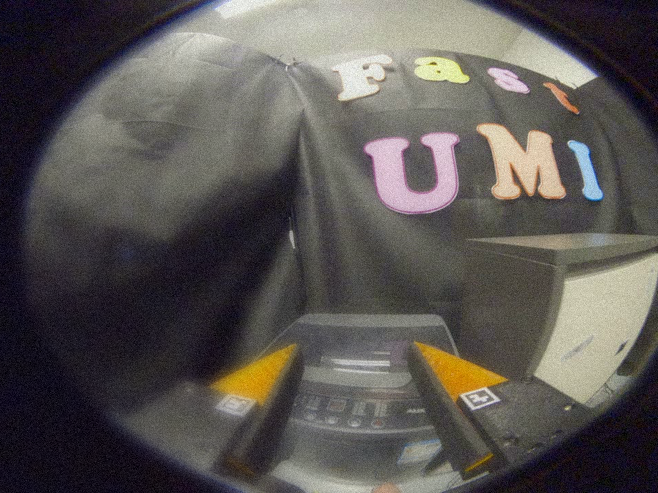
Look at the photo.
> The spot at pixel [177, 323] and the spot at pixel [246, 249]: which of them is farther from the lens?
spot at pixel [246, 249]
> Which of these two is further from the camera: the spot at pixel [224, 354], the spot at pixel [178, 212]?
spot at pixel [224, 354]
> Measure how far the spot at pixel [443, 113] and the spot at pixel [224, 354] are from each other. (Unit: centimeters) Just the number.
66.0
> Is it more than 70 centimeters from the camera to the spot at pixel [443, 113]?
No.
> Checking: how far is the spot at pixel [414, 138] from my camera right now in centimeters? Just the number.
35.6
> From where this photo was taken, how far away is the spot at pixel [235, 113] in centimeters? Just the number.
31.5
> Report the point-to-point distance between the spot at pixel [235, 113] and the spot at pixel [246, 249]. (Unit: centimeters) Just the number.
29.8
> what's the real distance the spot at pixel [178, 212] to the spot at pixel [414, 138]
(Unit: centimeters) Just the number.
42.4
